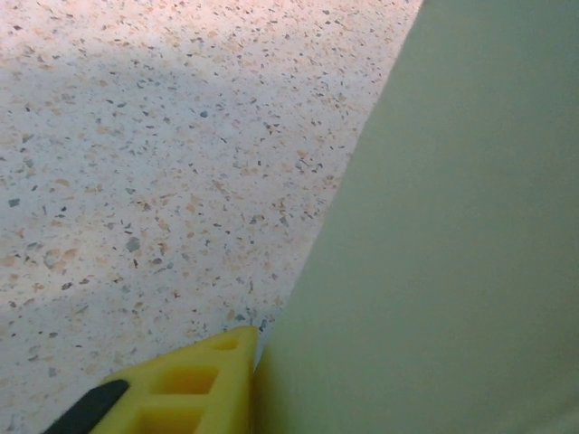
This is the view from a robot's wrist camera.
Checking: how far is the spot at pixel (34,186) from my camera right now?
It's roughly 0.116 m from the lens.
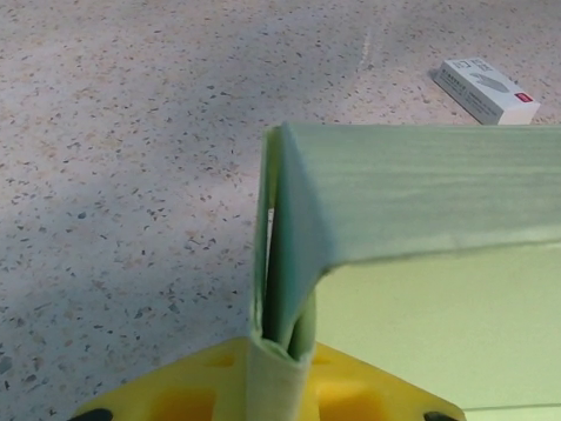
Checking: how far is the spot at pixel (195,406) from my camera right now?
It's roughly 0.071 m from the lens.
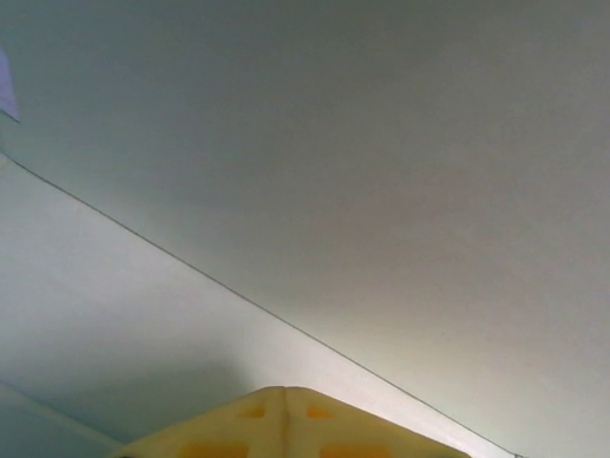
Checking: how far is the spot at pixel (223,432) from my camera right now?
It's roughly 0.069 m from the lens.
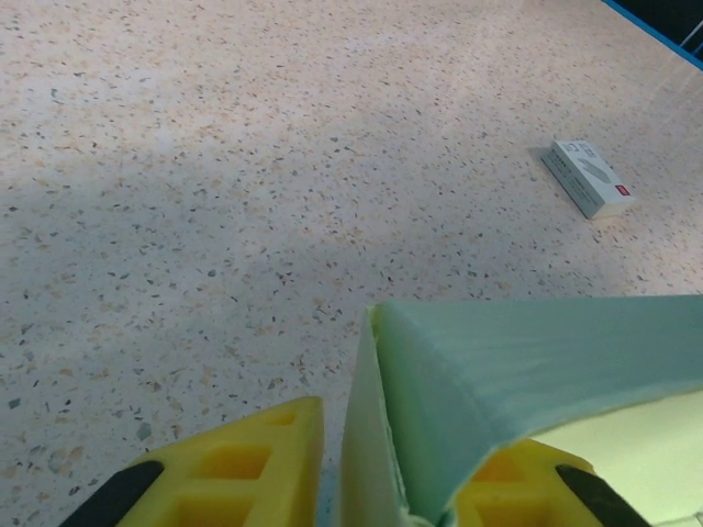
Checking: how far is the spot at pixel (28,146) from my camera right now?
It's roughly 0.183 m from the lens.
